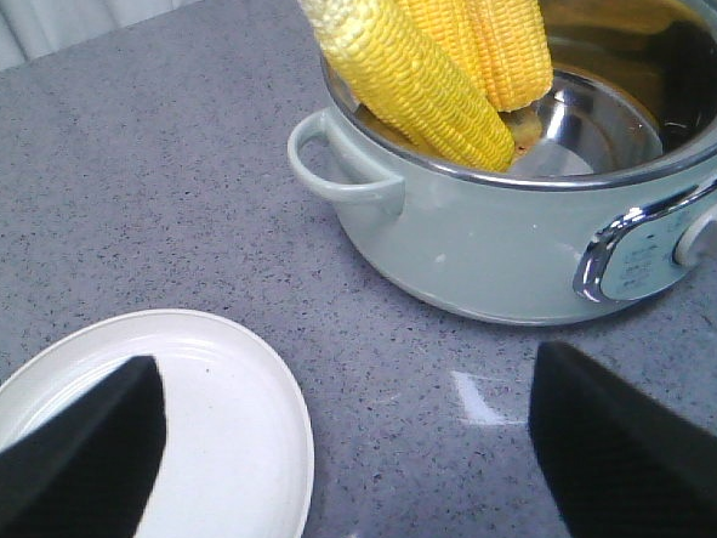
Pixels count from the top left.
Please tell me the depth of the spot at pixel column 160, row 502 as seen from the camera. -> Approx. 323mm
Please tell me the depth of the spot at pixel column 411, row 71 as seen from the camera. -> Approx. 286mm
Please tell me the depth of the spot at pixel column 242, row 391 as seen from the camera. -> Approx. 353mm
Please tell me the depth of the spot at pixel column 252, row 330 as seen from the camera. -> Approx. 390mm
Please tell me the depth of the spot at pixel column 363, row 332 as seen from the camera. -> Approx. 384mm
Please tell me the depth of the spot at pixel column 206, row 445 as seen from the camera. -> Approx. 339mm
